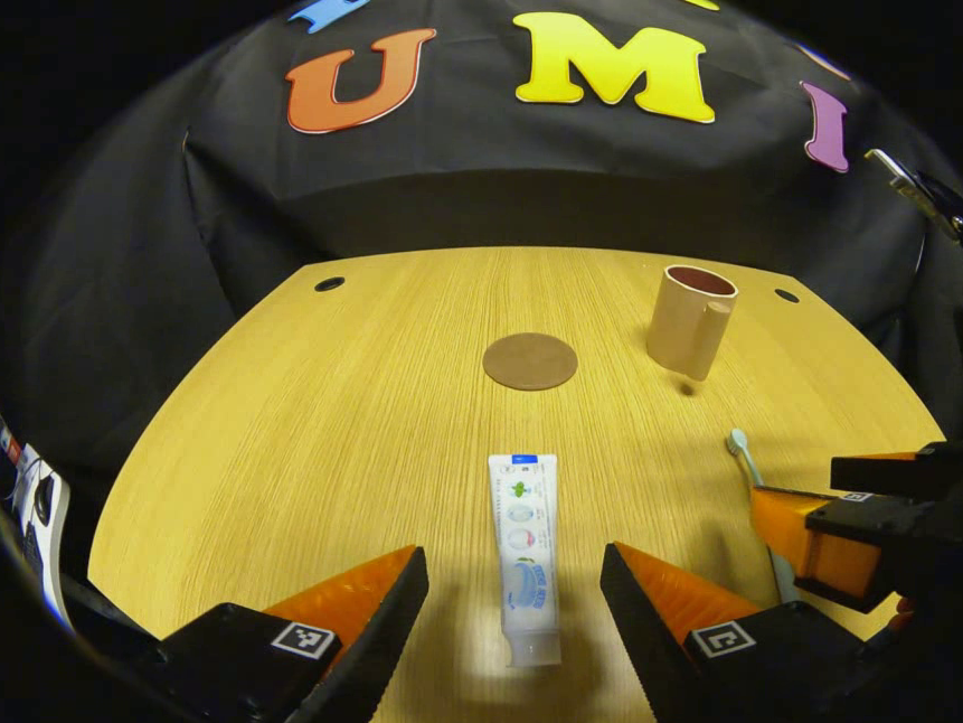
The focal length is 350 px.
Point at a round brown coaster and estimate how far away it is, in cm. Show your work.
Location: (530, 360)
Opposite edges: (482, 362), (577, 362)
Size in the image = 577 - 482 = 95 px
True size ~ 8.4 cm
Depth = focal length * true size / size in the image = 350 * 8.4 / 95 = 30.9 cm
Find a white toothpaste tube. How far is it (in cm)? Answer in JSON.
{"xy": [524, 554], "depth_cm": 16.7}
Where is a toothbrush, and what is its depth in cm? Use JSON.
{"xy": [745, 453], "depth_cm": 22.4}
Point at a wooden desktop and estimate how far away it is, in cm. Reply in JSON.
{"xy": [345, 448], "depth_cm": 23.7}
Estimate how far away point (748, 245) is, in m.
0.517
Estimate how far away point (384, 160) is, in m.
0.418
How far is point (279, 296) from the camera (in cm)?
44.0
